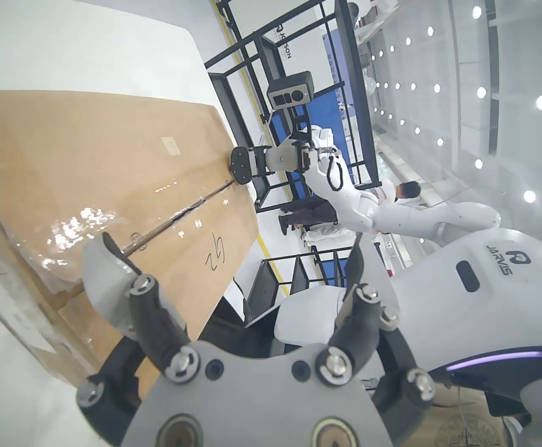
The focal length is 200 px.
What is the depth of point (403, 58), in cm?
438.9
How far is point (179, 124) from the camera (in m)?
0.23
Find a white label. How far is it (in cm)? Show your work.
Pixel: (168, 142)
Edge pixels: (166, 137), (175, 155)
Size in the image = sqrt((175 - 166)^2 + (155 - 137)^2) = 20 px
Physical size: about 2.0 cm
Depth = focal length * physical size / size in the image = 200 * 2.0 / 20 = 20.0 cm
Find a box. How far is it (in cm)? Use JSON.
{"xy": [76, 153], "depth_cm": 12.9}
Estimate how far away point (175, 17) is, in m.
1.55
